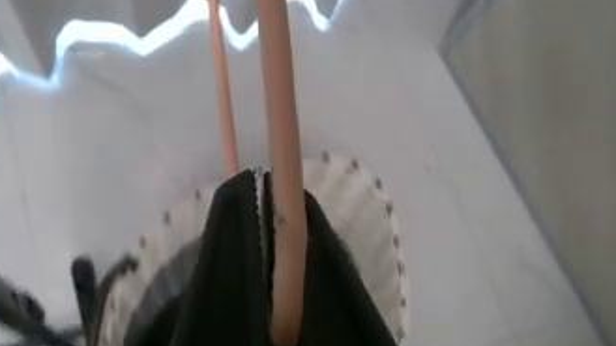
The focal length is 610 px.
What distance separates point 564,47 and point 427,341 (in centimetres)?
56.0

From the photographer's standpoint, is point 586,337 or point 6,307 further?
point 586,337

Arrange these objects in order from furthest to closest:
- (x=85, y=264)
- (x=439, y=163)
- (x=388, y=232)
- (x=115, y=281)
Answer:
1. (x=439, y=163)
2. (x=85, y=264)
3. (x=388, y=232)
4. (x=115, y=281)

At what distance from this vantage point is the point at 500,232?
4.049 ft

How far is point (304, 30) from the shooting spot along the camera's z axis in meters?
1.335

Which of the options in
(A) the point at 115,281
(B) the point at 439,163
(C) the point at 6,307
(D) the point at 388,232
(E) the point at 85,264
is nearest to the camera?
(C) the point at 6,307

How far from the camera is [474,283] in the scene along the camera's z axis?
3.883 feet

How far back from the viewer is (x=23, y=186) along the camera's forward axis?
1.103 meters

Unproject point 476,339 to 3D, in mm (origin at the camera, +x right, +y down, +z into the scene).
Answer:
(300, 305, 1142)

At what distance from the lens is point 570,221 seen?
1.185 m

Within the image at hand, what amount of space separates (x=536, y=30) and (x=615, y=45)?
159 mm

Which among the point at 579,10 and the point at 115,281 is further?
the point at 579,10

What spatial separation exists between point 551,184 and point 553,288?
7.75 inches

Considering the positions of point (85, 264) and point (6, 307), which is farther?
point (85, 264)

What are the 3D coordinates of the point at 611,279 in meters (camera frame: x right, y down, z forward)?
(0.520, 0.189, 1.134)

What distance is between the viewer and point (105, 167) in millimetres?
1147

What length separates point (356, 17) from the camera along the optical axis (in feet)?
4.504

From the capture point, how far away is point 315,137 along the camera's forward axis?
1247 millimetres

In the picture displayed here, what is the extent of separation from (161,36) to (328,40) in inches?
13.98

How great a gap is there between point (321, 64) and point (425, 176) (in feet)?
1.046

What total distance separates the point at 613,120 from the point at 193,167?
722mm

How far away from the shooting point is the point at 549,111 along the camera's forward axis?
117.8 cm

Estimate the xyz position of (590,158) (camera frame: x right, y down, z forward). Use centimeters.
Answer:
(47.4, -2.2, 112.1)
